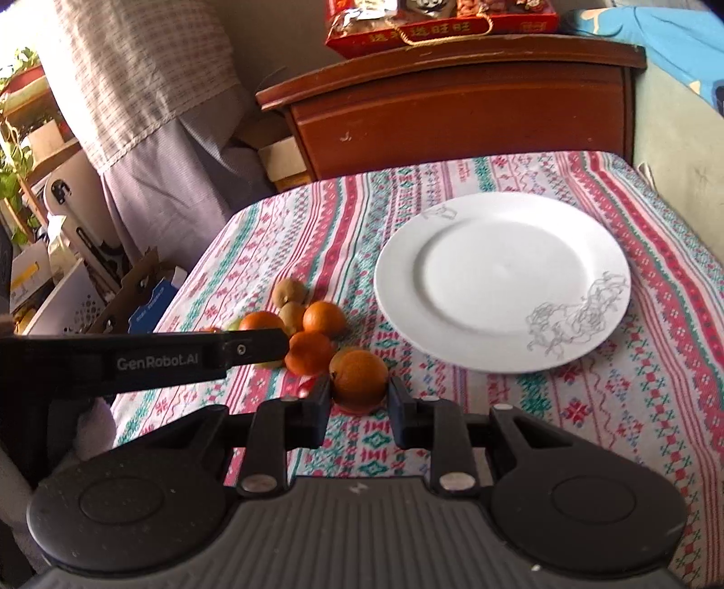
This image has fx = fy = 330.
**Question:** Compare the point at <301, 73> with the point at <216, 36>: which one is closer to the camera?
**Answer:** point at <216, 36>

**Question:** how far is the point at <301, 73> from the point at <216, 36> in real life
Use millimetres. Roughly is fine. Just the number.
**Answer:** 254

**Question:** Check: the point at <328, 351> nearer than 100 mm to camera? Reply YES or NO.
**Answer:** NO

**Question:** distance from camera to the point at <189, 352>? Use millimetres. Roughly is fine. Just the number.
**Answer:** 104

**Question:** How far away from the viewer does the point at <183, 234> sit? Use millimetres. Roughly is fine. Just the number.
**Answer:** 611

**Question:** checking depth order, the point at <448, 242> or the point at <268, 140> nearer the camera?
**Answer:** point at <448, 242>

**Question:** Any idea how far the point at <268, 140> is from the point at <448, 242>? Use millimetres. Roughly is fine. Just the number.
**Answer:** 527

